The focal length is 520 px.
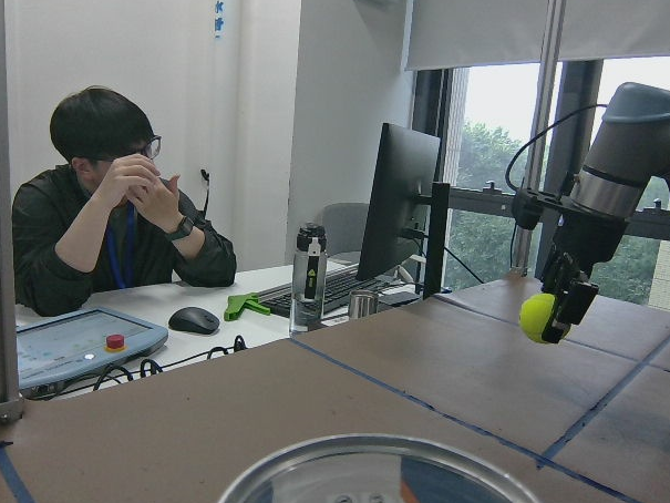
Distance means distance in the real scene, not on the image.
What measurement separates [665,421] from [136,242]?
1.141m

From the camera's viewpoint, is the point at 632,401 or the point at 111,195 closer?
the point at 632,401

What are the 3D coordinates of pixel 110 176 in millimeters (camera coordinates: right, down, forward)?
(-464, -154, 1061)

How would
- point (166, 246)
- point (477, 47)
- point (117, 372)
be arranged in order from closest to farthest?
point (117, 372) → point (166, 246) → point (477, 47)

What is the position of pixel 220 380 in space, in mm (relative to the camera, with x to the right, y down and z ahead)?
(-140, 159, 632)

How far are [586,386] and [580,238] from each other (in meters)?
0.226

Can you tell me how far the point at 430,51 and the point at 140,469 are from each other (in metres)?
2.711

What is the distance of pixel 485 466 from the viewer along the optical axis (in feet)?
1.630

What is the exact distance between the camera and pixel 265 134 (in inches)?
98.40

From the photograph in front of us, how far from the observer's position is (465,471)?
0.491 meters

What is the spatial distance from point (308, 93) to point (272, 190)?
484 millimetres

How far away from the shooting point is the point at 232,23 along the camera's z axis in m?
2.446

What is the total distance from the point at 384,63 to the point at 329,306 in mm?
1926

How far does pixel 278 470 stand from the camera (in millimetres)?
469

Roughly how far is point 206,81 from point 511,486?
2510 mm

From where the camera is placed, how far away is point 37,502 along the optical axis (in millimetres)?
400

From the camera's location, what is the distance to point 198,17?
256.0cm

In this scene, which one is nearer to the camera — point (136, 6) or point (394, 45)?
point (136, 6)

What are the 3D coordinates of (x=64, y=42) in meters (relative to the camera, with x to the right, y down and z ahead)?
(-1.165, -0.901, 2.214)

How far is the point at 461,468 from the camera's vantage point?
19.45 inches

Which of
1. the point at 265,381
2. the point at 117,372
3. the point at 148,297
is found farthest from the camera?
the point at 148,297

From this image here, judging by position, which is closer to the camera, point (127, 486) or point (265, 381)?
point (127, 486)

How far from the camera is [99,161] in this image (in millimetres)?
1109
